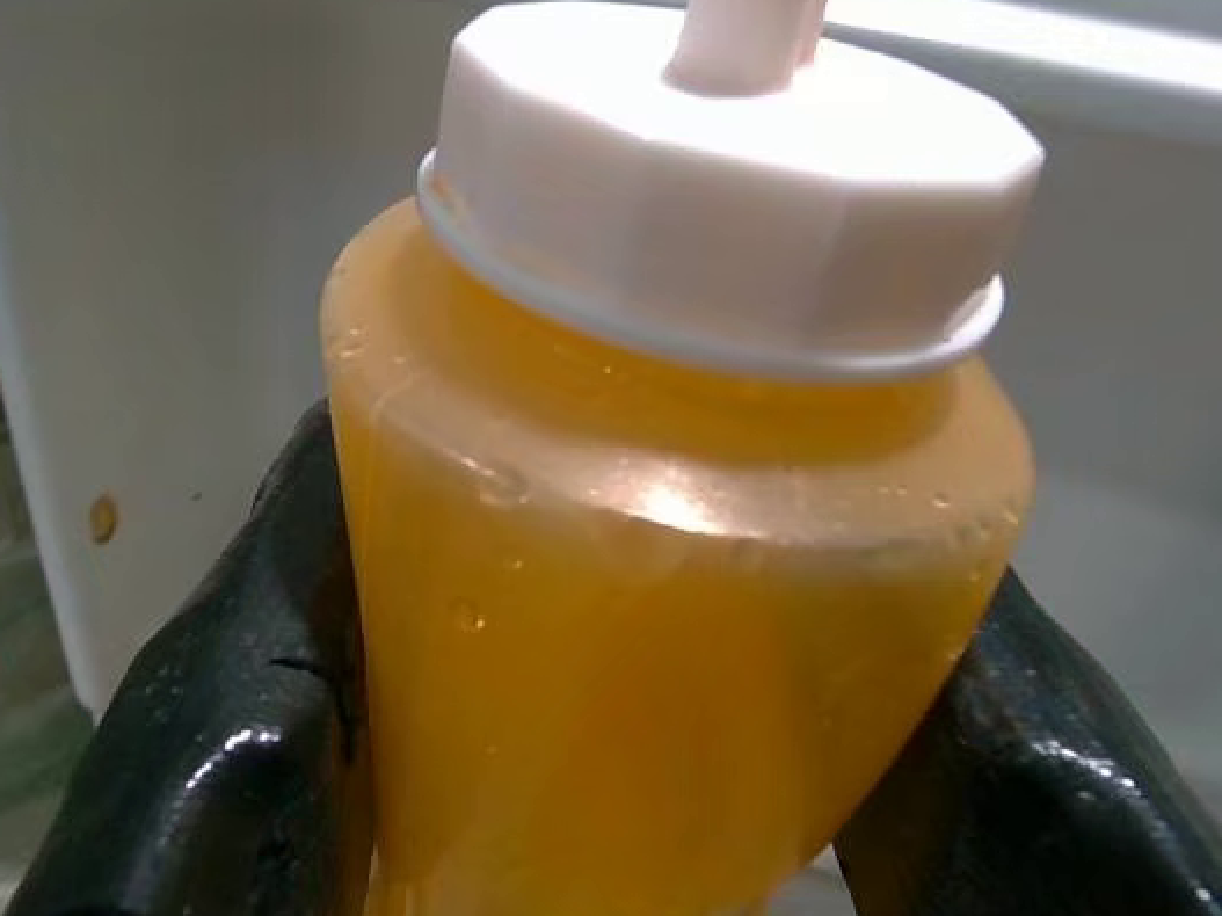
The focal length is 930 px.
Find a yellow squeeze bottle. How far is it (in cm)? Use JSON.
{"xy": [685, 455], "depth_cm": 5.4}
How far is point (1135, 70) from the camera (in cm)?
12.4
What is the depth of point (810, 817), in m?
0.062
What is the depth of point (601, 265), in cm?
5.4
